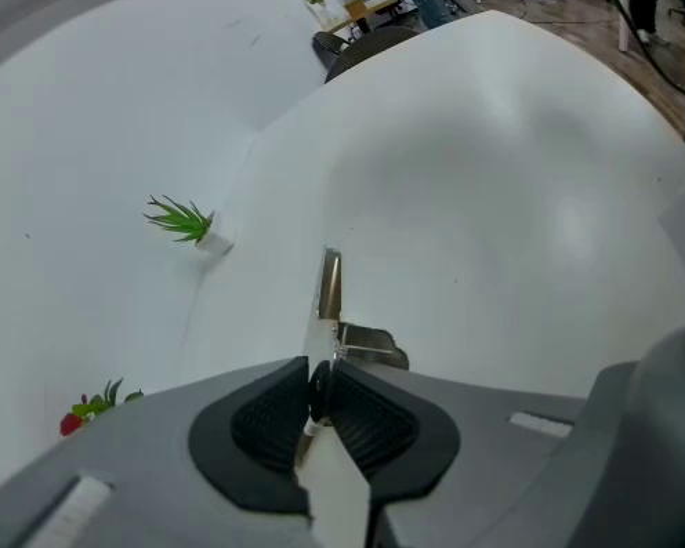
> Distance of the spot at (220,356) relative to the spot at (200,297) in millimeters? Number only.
134
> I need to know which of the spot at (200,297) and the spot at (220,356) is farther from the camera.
spot at (200,297)
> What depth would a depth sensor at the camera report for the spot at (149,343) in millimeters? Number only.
238
